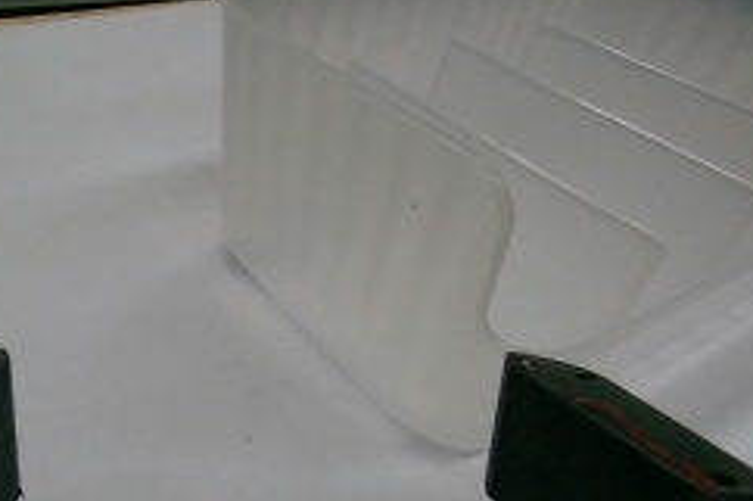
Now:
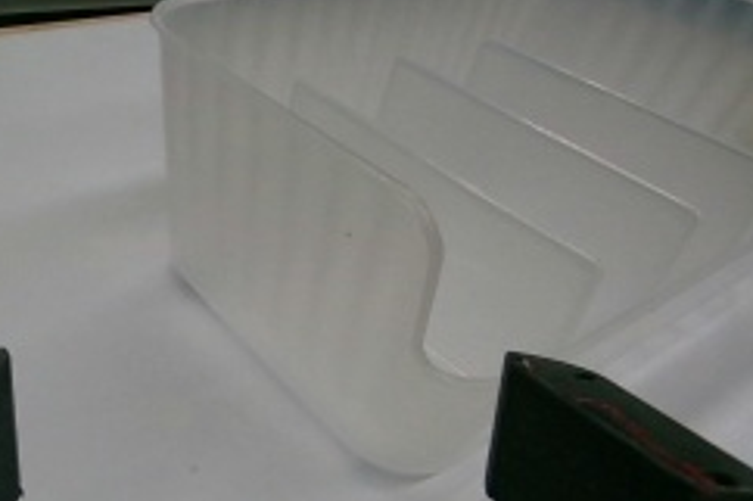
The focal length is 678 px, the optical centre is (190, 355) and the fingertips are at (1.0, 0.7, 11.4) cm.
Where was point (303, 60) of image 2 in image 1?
[359, 39]
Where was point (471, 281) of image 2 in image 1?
[531, 256]
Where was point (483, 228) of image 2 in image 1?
[543, 203]
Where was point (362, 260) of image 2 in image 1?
[428, 232]
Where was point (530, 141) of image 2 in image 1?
[588, 121]
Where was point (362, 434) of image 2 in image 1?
[416, 408]
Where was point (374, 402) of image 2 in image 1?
[432, 376]
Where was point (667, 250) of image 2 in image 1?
[731, 229]
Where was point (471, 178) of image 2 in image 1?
[528, 156]
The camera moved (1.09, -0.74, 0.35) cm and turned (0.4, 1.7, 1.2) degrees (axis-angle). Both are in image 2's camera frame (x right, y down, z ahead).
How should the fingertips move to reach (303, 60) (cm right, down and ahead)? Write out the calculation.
Same point in image 1: (359, 39)
Lens distortion: small
Corrected for the turn = (359, 39) rotated by (-0.4, -1.7, -1.2) degrees = (331, 44)
Shift in x = 331 - 303 = 28 px
Pixels from centre = 331 - 190 = 141 px
Depth = (focal length * move right - pixels from centre * move ahead) / shift = (678 * 1.09 - 141 * 0.35) / 28 = (739.02 - 49.35) / 28 = 689.67 / 28 = 24.6 cm
Right of the camera = (x - centre x) * depth / focal length = (303 - 190) * 24.6 / 678 = 4.1 cm
Down from the camera = (y - centre y) * depth / focal length = (60 - 355) * 24.6 / 678 = -10.7 cm
From the fingertips = (right, down, depth) - fingertips = (4.1, -10.7, 24.6) - (1.0, 0.7, 11.4) = (3.1, -11.4, 13.2) cm
Between the fingers? no
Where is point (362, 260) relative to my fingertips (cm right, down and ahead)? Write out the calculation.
Same point in image 1: (428, 232)
Lens distortion: small
Corrected for the turn = (428, 232) rotated by (-0.4, -1.7, -1.2) degrees = (403, 233)
Shift in x = 403 - 362 = 41 px
Pixels from centre = 403 - 190 = 213 px
Depth = (focal length * move right - pixels from centre * move ahead) / shift = (678 * 1.09 - 213 * 0.35) / 41 = (739.02 - 74.55) / 41 = 664.47 / 41 = 16.2 cm
Right of the camera = (x - centre x) * depth / focal length = (362 - 190) * 16.2 / 678 = 4.1 cm
Down from the camera = (y - centre y) * depth / focal length = (260 - 355) * 16.2 / 678 = -2.3 cm
From the fingertips = (right, down, depth) - fingertips = (4.1, -2.3, 16.2) - (1.0, 0.7, 11.4) = (3.1, -3.0, 4.8) cm
Between the fingers? no
